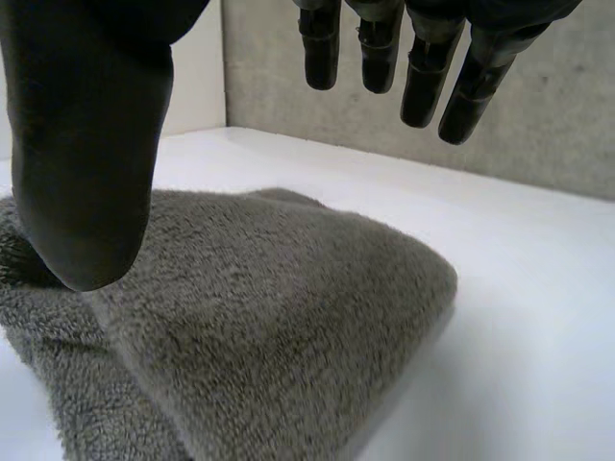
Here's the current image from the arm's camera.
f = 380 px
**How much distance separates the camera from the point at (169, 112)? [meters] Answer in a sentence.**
The distance from the camera to the point at (169, 112) is 0.815 m.

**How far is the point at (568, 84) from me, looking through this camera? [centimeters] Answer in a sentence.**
The distance between the lens and the point at (568, 84) is 51.3 cm.

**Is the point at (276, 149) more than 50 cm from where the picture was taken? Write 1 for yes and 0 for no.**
1

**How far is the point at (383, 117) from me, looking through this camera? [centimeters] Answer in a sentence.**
The camera is separated from the point at (383, 117) by 69.7 cm.

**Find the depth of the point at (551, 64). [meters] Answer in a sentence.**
In this image, the depth of the point at (551, 64) is roughly 0.519 m.

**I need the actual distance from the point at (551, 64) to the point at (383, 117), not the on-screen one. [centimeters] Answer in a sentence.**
As the crow flies, the point at (551, 64) to the point at (383, 117) is 26.5 cm.

